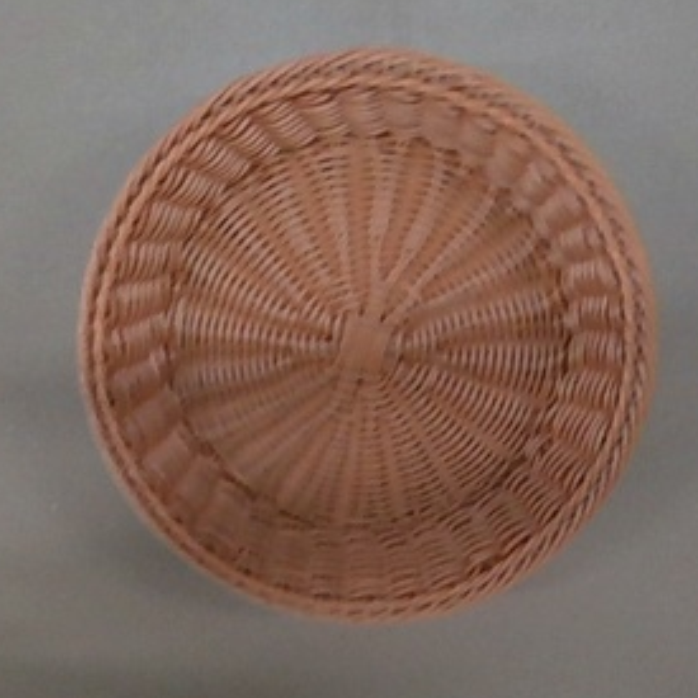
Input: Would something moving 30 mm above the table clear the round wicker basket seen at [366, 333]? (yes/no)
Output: no
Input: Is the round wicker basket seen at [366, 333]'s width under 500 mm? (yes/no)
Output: yes
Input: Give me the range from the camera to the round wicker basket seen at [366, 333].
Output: about 540 mm
